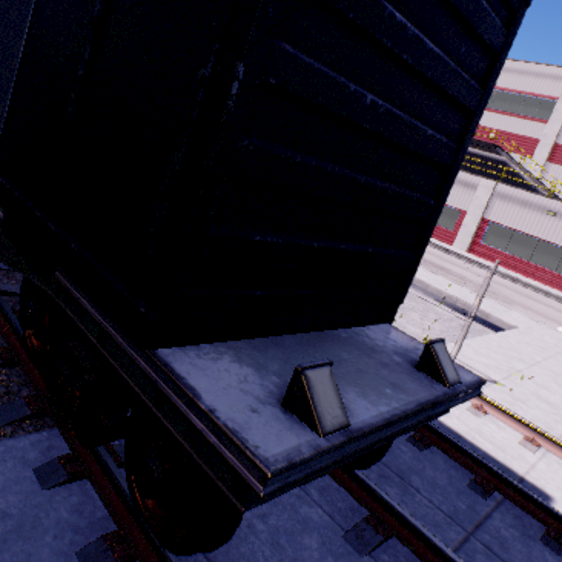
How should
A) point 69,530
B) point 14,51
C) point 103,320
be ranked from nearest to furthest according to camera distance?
point 14,51 < point 103,320 < point 69,530

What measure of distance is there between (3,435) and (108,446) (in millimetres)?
799

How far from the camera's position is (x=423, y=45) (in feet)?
10.9

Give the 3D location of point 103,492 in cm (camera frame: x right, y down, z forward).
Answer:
(-127, 146, 363)

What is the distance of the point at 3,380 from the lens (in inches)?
174

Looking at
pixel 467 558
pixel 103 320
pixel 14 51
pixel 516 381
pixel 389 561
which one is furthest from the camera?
pixel 516 381

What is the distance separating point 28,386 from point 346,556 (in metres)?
3.03

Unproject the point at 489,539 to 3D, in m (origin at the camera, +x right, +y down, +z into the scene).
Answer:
(1.90, 2.34, 5.06)

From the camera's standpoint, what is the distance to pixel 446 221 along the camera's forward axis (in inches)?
1355

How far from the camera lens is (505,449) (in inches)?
277

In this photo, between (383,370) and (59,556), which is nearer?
(59,556)

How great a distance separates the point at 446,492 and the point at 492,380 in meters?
4.63

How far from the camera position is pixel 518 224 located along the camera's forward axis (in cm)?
3153

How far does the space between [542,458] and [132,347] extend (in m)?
6.42

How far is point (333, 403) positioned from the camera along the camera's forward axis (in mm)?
2784

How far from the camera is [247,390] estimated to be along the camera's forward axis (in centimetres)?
277

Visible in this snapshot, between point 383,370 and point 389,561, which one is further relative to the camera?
point 389,561

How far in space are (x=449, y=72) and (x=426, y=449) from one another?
14.2 ft

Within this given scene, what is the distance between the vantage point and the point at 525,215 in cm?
3125

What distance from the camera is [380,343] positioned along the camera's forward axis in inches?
171

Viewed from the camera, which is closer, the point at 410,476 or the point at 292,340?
the point at 292,340

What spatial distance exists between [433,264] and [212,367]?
22185 millimetres

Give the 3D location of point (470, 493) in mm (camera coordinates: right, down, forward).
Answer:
(1968, 2178, 5681)
